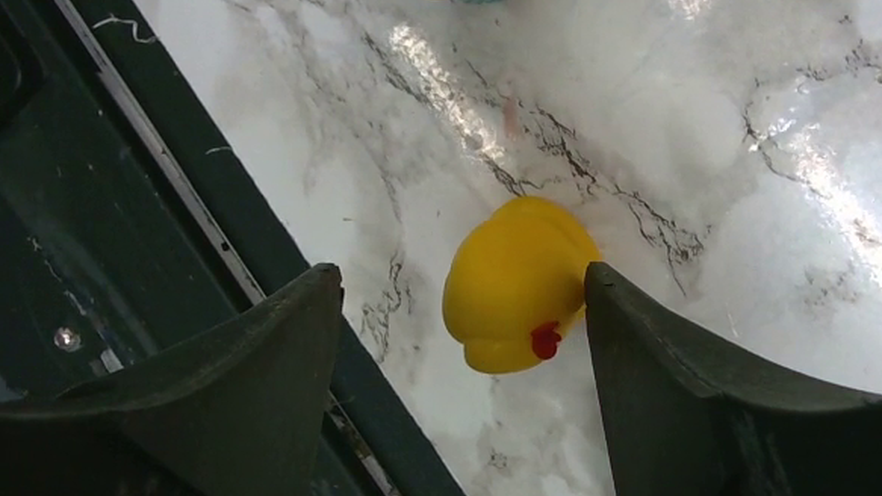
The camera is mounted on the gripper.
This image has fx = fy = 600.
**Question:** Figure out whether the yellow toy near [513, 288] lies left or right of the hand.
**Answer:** Going by the photo, right.

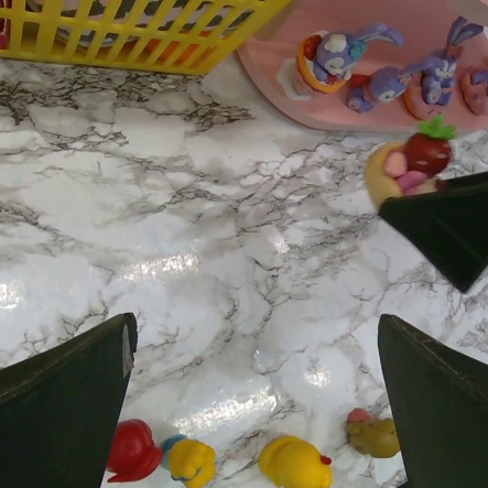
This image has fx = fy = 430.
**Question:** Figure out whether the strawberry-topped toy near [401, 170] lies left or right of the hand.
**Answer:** Going by the photo, right.

